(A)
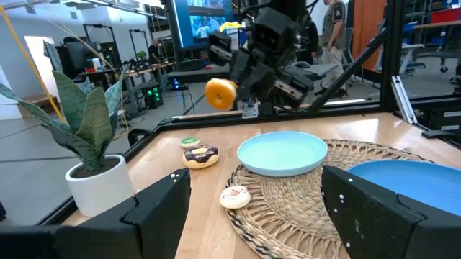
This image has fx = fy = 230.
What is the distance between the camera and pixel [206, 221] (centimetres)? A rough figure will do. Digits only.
35

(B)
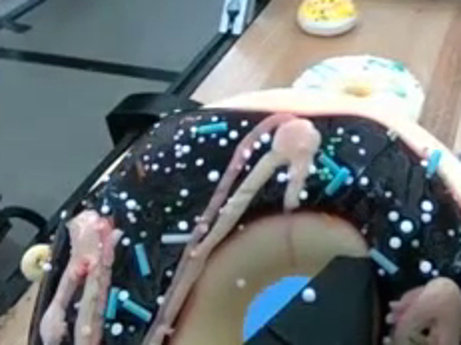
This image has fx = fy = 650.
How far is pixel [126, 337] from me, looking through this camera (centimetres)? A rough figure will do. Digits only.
10

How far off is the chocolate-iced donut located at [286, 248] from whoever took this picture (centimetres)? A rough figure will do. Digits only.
10

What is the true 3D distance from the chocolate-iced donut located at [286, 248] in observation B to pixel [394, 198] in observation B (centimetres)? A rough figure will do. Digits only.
2

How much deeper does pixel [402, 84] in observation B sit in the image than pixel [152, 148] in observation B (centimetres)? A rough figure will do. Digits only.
28

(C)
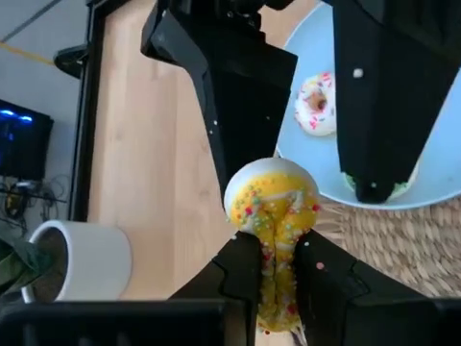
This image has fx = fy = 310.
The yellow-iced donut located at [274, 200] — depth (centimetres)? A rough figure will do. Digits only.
9

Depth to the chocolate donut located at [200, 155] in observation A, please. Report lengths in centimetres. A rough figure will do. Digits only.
51

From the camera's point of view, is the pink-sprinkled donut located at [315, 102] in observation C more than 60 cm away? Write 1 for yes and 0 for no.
0

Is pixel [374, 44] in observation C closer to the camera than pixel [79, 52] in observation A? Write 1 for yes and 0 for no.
1

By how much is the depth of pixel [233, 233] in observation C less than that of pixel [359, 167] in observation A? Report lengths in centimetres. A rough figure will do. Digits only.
7

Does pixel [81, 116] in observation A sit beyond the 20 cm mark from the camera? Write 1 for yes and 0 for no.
1

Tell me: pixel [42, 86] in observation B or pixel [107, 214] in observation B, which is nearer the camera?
pixel [107, 214] in observation B

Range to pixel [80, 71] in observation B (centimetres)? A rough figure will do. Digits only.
237

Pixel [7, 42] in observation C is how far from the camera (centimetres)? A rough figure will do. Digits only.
307

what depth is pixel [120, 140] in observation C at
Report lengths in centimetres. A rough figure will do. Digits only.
42

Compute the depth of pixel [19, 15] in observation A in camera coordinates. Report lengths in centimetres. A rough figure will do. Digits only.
368

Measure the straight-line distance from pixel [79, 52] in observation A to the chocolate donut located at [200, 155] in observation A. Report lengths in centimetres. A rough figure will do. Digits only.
404

